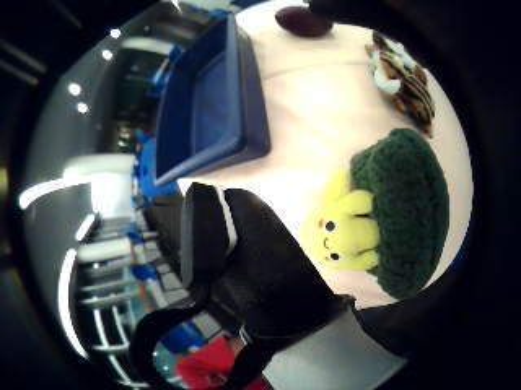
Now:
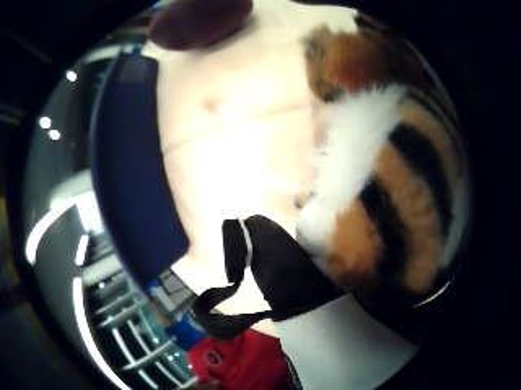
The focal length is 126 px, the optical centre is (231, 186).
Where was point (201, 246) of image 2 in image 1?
[288, 142]
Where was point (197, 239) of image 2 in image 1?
[286, 135]
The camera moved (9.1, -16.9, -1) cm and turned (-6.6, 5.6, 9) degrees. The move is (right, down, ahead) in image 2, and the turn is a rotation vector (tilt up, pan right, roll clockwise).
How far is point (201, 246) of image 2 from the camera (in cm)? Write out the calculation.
Match in image 1: (288, 142)
Lens distortion: too large to triangulate
Estimated depth ≈ 16.2 cm
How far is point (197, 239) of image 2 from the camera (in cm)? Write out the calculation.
Match in image 1: (286, 135)
Lens distortion: too large to triangulate
Estimated depth ≈ 16.1 cm
